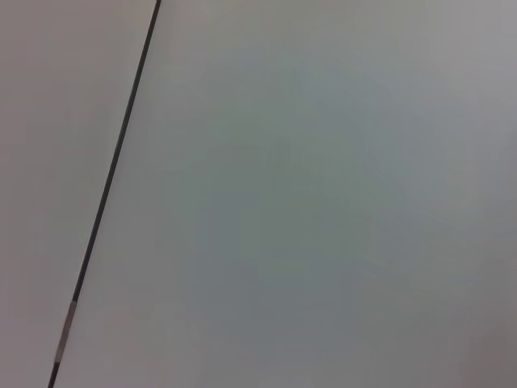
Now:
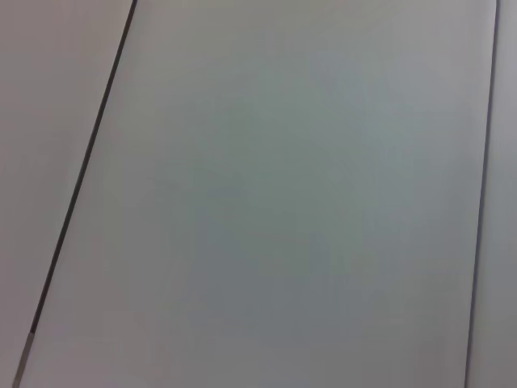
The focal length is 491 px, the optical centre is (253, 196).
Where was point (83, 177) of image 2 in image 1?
[123, 140]
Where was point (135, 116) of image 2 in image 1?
[175, 76]
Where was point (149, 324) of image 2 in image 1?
[194, 292]
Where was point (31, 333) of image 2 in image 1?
[73, 302]
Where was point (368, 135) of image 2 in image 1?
[423, 93]
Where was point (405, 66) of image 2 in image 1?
[464, 18]
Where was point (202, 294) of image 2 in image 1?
[247, 262]
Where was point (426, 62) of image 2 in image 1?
[486, 14]
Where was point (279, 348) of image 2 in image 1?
[327, 319]
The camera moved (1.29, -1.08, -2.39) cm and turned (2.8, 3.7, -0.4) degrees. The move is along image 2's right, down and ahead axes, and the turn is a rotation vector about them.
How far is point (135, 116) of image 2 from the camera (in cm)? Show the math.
Match in image 1: (175, 76)
Lens distortion: small
Without the rotation = (175, 76) rotated by (-2.8, -3.7, 0.4) degrees = (144, 99)
Shift in y = 99 - 116 = -17 px
Pixels from centre = 99 - 196 = -97 px
Depth = (focal length * move down - pixels from centre * move ahead) / shift = (491 * (-1.08) - (-97) * (-2.39)) / (-17) = (-530.28 - 231.83) / (-17) = -762.11 / (-17) = 44.8 cm
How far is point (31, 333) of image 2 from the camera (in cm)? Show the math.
Match in image 1: (73, 302)
Lens distortion: small
Without the rotation = (73, 302) rotated by (-2.8, -3.7, 0.4) degrees = (33, 329)
Shift in y = 329 - 333 = -4 px, too small to triangulate
Depth by eye ≈ 40.0 cm
